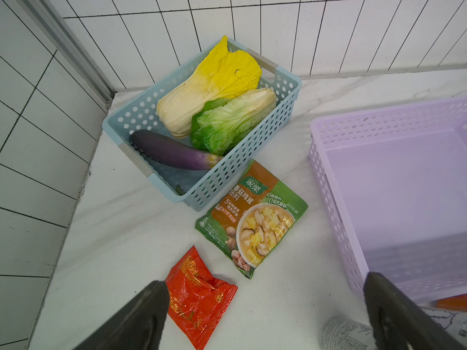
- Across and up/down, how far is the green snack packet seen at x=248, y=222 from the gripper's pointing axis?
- 1.1cm to the left, 12.0cm down
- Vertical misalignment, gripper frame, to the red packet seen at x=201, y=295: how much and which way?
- 17.3cm down
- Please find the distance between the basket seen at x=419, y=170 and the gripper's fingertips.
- about 40.8cm
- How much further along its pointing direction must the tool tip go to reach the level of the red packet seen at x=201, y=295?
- about 11.0cm
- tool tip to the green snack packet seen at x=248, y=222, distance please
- about 22.5cm
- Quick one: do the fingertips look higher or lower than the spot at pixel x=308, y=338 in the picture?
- higher
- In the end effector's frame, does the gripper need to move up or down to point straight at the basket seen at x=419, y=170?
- down
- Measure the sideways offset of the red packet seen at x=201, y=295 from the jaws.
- 7.4cm to the left
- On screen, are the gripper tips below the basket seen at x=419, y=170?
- yes
